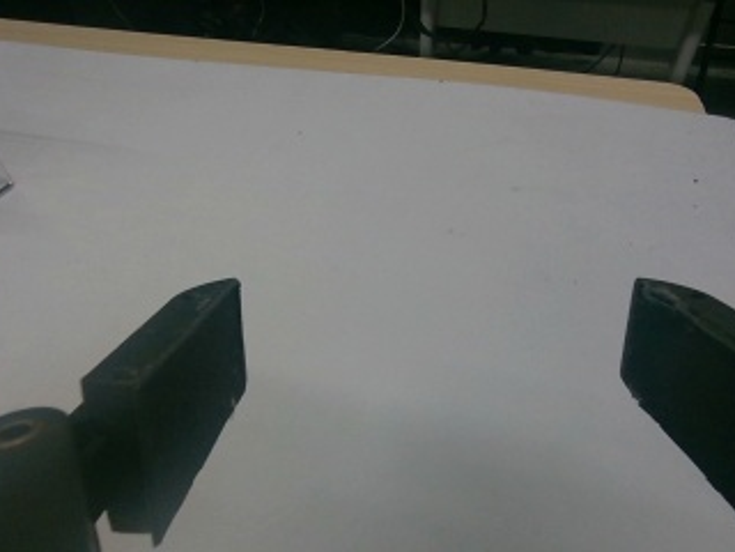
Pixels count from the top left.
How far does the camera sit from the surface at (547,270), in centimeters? 22.2 centimeters from the camera.
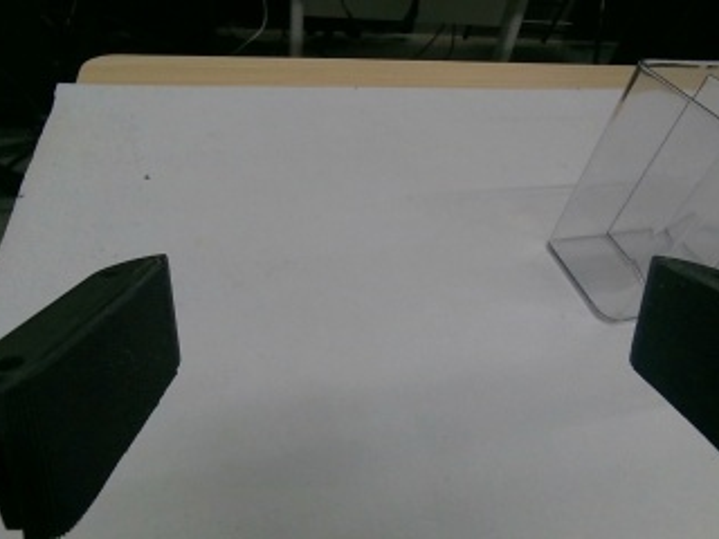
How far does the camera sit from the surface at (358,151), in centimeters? 31.1 centimeters from the camera.
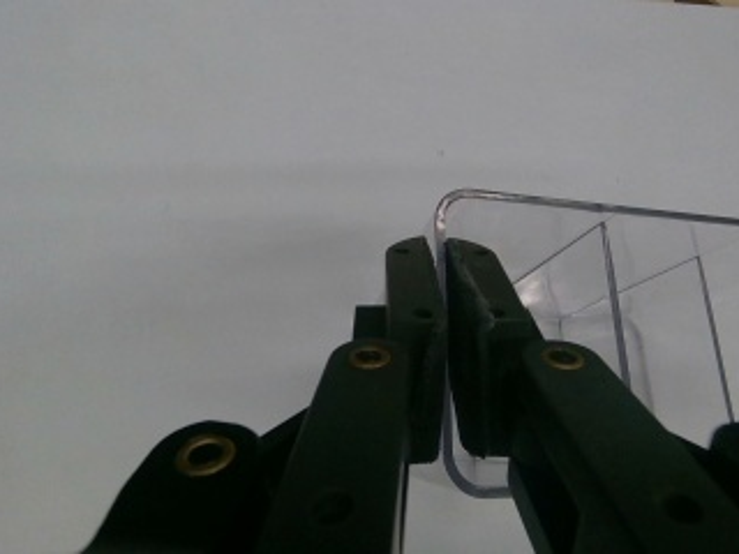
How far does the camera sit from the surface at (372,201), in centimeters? 22.0 centimeters from the camera.
